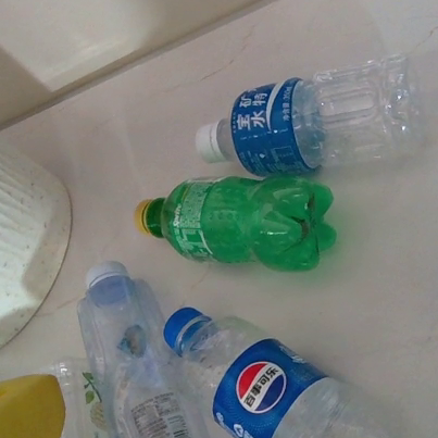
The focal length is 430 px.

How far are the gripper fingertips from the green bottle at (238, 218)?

Around 17.4 centimetres.

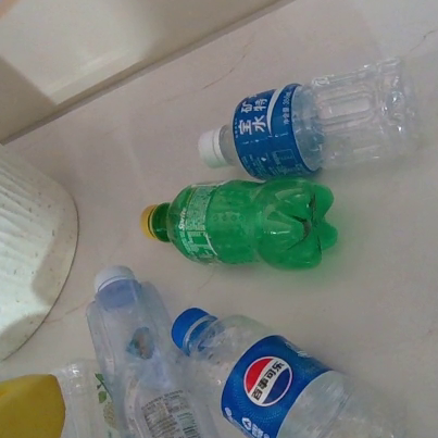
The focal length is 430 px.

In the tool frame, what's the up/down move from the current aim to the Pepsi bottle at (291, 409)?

Down by 9.2 centimetres.

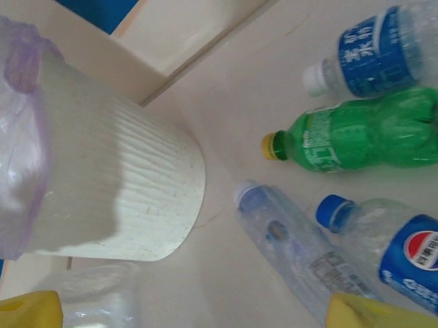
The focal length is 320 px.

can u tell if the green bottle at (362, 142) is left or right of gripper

Right.

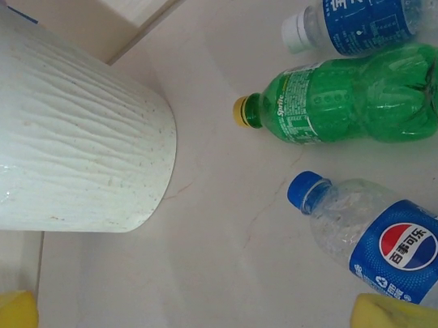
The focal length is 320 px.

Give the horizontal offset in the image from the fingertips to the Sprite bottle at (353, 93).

Right by 10.1 centimetres.

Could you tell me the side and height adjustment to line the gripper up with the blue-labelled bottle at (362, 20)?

Right by 11.3 centimetres / up by 8.1 centimetres.

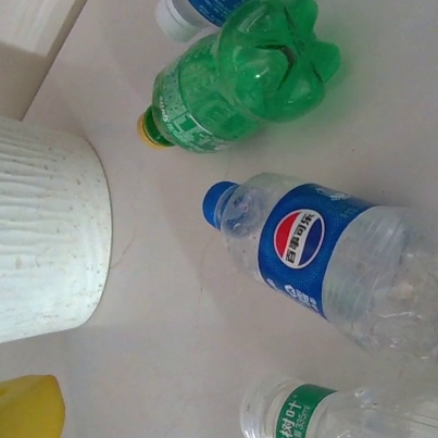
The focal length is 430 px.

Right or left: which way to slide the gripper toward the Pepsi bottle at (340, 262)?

Right.

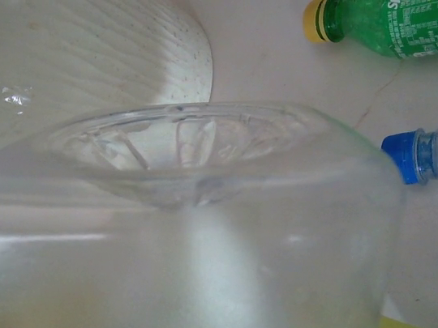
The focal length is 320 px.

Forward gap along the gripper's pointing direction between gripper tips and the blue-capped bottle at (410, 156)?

Around 9.4 centimetres.

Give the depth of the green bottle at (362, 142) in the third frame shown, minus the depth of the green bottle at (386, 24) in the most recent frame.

6.8 centimetres.

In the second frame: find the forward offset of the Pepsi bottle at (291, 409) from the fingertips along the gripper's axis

Around 8.1 centimetres.

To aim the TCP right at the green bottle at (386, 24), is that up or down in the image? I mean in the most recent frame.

Up.

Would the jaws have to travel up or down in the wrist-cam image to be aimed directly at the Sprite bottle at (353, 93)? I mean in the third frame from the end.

Up.

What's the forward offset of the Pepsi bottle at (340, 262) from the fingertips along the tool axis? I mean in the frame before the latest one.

Around 7.7 centimetres.

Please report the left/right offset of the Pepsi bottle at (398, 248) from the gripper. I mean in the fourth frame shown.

Right by 11.1 centimetres.

